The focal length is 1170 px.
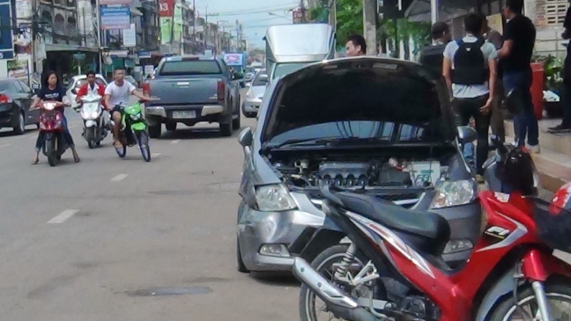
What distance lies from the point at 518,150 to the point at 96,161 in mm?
14946

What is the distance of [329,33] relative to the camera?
3019cm

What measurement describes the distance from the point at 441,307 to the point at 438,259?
1.11 ft

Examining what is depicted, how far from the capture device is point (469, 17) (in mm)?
12957

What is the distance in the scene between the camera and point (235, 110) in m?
29.8

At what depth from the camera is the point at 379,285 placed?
6421 mm

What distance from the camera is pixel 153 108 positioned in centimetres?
2600

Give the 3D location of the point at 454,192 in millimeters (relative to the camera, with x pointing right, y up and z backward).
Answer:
(1227, -237, -8703)

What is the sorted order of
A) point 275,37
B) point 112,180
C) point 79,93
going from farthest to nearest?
point 275,37 → point 79,93 → point 112,180

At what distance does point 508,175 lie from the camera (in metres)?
6.32

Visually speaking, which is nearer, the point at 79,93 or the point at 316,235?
the point at 316,235

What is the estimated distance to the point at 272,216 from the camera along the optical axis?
28.5 ft

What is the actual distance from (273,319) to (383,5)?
34683mm

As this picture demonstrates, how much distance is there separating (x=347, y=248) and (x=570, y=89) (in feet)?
24.9

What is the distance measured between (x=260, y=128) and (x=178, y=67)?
17976mm

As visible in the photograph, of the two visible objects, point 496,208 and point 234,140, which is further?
point 234,140

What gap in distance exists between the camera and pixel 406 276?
6.23 meters

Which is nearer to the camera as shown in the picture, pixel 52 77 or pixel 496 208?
pixel 496 208

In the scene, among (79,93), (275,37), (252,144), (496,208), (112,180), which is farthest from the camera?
(275,37)

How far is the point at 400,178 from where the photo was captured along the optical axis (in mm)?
9283

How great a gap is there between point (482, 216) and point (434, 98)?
5.14ft

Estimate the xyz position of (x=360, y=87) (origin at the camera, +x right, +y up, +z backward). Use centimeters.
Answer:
(62, 61, -985)

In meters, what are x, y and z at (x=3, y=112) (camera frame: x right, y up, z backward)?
(-7.19, 1.22, -29.26)
